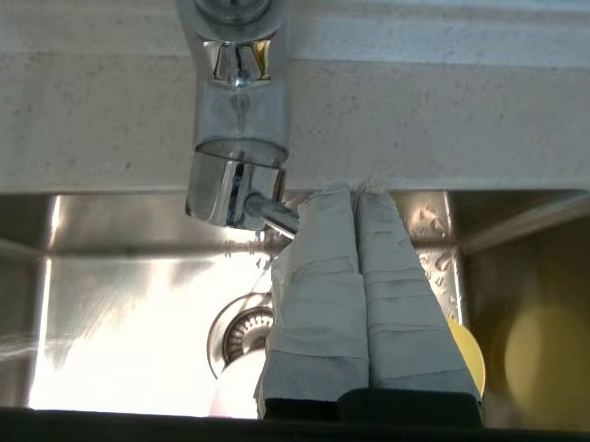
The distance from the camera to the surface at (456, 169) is 26.6 cm.
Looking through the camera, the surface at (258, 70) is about 18.7 cm away.
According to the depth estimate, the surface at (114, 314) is 42.6 cm from the camera.
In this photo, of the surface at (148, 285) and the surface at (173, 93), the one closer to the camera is the surface at (173, 93).
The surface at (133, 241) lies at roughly 40.6 cm from the camera.
